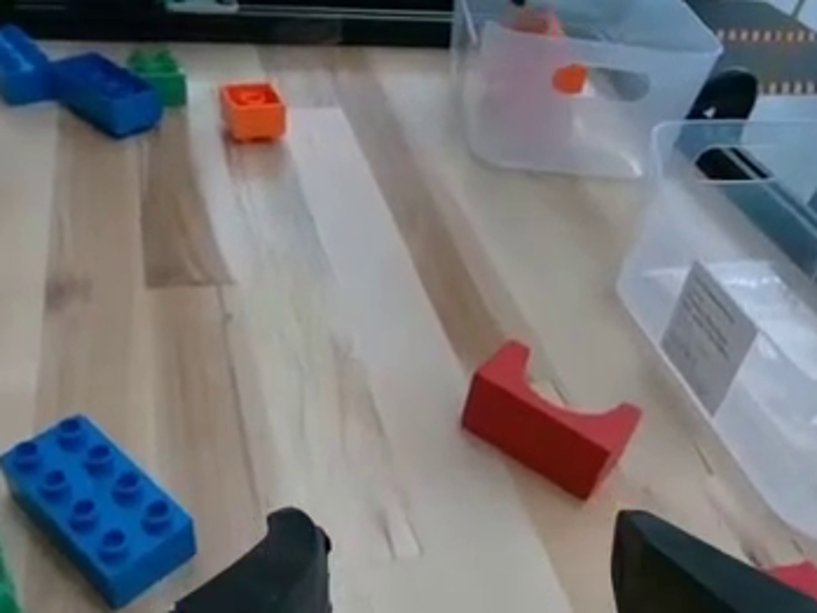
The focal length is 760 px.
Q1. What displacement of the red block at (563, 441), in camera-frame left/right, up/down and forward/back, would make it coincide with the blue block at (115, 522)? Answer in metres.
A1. left: 0.151, down: 0.025, back: 0.045

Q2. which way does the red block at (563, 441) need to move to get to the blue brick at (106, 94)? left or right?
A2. left

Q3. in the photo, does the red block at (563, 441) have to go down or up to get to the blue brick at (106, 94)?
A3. up

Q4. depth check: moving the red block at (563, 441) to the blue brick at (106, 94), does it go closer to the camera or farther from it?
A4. farther

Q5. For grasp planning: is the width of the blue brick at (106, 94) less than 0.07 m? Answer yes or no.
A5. Yes.

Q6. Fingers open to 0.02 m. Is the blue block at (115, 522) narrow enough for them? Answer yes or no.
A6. No.

